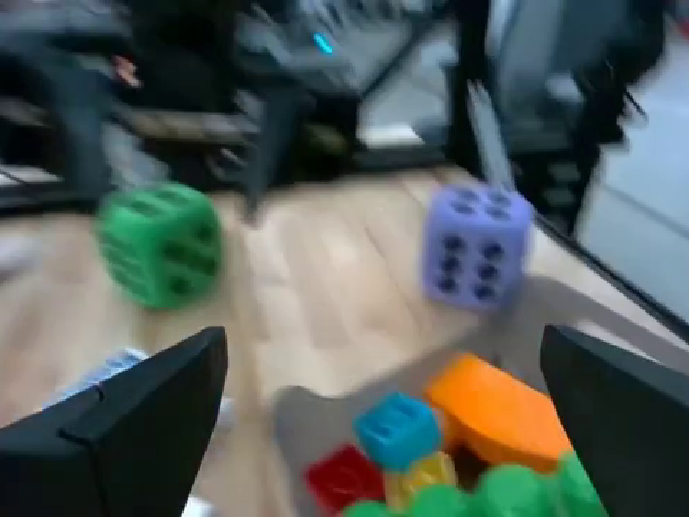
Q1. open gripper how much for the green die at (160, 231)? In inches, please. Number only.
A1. 3.9

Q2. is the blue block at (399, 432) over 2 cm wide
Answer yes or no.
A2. yes

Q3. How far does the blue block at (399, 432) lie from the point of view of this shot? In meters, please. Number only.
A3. 0.229

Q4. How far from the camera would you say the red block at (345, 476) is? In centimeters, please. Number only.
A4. 24.5

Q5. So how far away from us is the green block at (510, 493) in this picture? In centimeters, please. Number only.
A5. 18.7

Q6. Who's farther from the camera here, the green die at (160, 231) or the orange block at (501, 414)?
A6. green die

